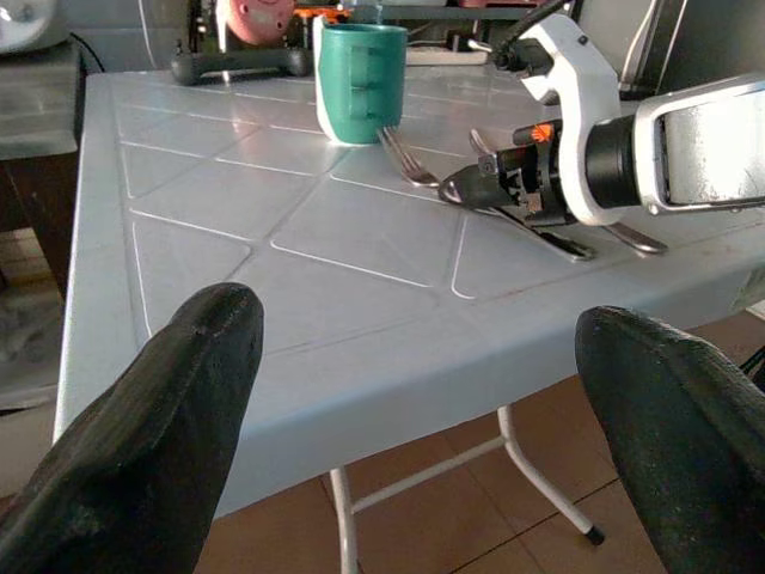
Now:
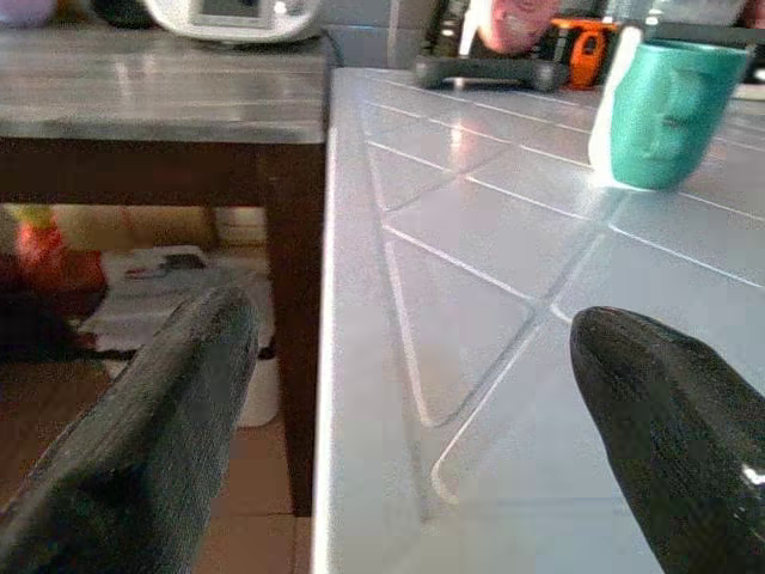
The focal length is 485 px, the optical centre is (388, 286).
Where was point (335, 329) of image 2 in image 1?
[77, 295]
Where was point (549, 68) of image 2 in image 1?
[297, 54]
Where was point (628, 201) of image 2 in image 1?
[350, 155]
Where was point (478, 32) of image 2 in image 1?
[228, 27]
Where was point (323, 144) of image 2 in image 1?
[76, 152]
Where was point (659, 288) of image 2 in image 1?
[356, 214]
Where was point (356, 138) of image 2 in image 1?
[109, 140]
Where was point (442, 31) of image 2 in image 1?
[198, 28]
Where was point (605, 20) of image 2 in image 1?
[338, 8]
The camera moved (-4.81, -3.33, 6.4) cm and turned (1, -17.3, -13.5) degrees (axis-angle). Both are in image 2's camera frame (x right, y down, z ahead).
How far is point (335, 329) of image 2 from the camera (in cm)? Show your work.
In image 1: (77, 295)
Lens distortion: small
Without the rotation = (77, 295) rotated by (-1, 17.3, 13.5) degrees = (258, 254)
Parallax in x = 258 - 335 = -77 px
Pixels from centre = 258 - 388 = -130 px
Depth = (focal length * move right - pixels from centre * move ahead) / parallax = (485 * (-4.81) - (-130) * 6.4) / (-77) = (-2332.85 - (-832)) / (-77) = -1500.85 / (-77) = 19.5 cm
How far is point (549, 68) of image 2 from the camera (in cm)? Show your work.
In image 1: (297, 54)
Lens distortion: small
Without the rotation = (297, 54) rotated by (-1, 17.3, 13.5) degrees = (499, 65)
Parallax in x = 499 - 549 = -50 px
Pixels from centre = 499 - 388 = 111 px
Depth = (focal length * move right - pixels from centre * move ahead) / parallax = (485 * (-4.81) - 111 * 6.4) / (-50) = (-2332.85 - 710.4) / (-50) = -3043.25 / (-50) = 60.9 cm
